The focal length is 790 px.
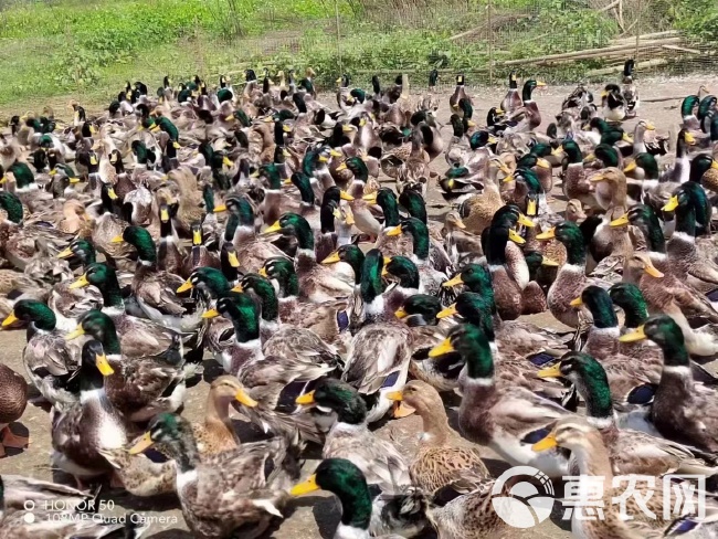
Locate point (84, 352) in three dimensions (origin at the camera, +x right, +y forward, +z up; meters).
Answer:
(-1.89, 5.47, -0.58)

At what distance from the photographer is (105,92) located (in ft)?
76.1

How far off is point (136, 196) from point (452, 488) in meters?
7.61

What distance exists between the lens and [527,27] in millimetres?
22078

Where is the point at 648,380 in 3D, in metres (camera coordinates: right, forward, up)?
(1.99, 5.44, -0.76)

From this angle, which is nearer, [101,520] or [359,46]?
[101,520]

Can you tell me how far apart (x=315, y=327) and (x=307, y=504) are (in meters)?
2.15

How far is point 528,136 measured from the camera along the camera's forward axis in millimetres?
13047

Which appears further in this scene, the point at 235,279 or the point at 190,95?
the point at 190,95

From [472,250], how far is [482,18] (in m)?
16.3

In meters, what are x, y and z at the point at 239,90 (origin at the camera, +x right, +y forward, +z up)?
(-3.30, 21.83, 4.94)

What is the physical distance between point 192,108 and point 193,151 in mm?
4400

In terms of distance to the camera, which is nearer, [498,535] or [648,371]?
[498,535]

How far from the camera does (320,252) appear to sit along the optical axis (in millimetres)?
8938

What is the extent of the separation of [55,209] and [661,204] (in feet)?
25.8

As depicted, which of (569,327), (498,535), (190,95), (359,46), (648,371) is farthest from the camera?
(359,46)

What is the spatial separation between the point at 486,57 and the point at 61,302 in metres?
16.1

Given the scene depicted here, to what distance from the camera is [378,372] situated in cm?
570

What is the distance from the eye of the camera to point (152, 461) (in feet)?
16.5

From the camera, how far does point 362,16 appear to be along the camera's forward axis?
2458 cm

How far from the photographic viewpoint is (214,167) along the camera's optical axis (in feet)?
39.0

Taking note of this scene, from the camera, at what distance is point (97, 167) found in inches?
482

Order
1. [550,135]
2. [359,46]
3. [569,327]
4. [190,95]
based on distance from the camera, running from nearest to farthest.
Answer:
1. [569,327]
2. [550,135]
3. [190,95]
4. [359,46]
